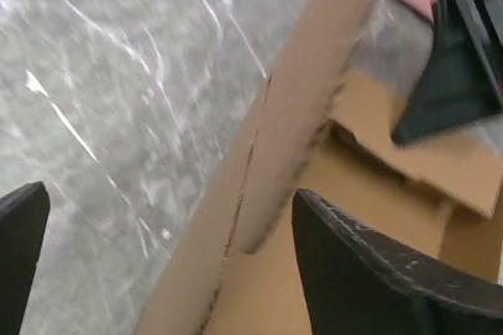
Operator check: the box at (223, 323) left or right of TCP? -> Right.
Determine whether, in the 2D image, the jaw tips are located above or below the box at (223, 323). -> Above.
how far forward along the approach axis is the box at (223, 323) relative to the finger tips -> 3.0 cm.
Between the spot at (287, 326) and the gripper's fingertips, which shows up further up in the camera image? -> The gripper's fingertips.
